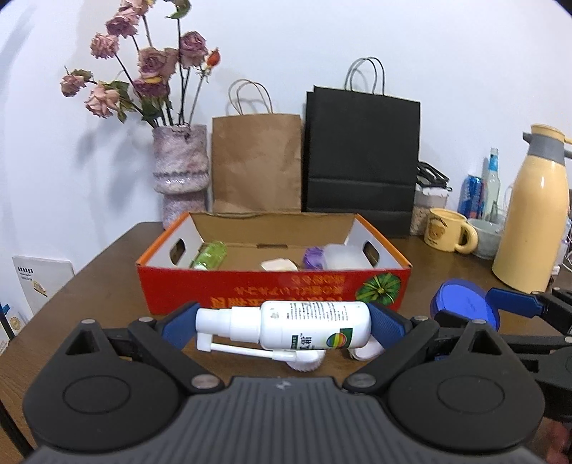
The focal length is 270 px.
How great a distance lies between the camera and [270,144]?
1.848 feet

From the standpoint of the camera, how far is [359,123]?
0.512 metres

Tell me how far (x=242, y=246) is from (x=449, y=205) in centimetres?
62.8

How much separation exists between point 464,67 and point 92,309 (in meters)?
1.042

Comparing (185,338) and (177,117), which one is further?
(177,117)

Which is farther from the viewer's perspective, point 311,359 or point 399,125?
point 399,125

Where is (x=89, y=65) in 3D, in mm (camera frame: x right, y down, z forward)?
(-566, -502, 489)

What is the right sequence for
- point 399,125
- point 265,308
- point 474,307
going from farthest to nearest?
point 399,125 → point 474,307 → point 265,308

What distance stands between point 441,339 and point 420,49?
0.780 metres

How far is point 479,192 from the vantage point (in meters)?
0.627

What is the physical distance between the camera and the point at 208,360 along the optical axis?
24.2 centimetres

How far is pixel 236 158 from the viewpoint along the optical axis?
57.8 centimetres

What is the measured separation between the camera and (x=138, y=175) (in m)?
0.630

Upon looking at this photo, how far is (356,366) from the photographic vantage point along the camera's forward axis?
241mm

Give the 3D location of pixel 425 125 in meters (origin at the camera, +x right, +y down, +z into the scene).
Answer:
(0.387, -0.309, 0.613)

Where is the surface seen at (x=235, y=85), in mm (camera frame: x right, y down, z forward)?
(-119, -369, 564)

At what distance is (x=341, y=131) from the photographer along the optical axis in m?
0.518

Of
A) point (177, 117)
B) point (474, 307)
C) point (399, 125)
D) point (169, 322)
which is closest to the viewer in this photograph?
point (169, 322)

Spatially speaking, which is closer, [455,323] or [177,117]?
[455,323]

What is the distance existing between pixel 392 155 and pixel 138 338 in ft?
1.901

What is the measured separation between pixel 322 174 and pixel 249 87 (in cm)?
28.3

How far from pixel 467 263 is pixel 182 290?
1.743ft

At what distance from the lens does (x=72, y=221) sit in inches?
26.02
